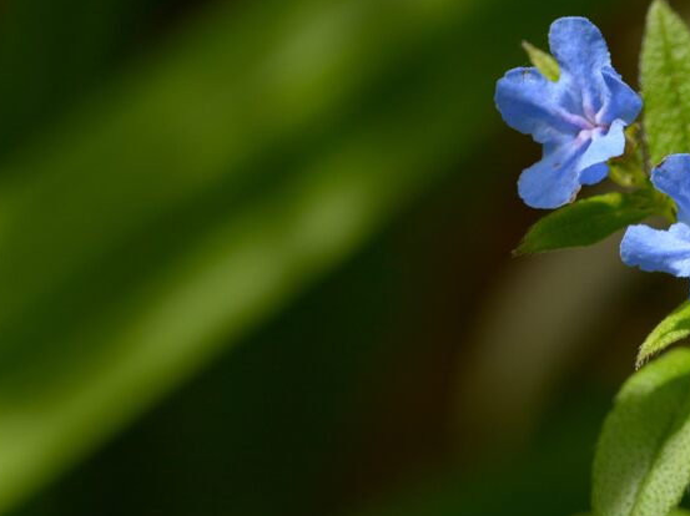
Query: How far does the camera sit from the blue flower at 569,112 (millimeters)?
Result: About 195 mm
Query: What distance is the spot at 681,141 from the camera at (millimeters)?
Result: About 208 mm
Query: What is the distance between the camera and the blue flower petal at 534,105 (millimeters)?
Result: About 194 mm
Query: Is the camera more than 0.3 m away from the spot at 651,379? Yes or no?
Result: No
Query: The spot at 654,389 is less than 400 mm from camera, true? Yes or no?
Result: Yes
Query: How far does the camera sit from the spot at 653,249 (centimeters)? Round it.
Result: About 18 cm
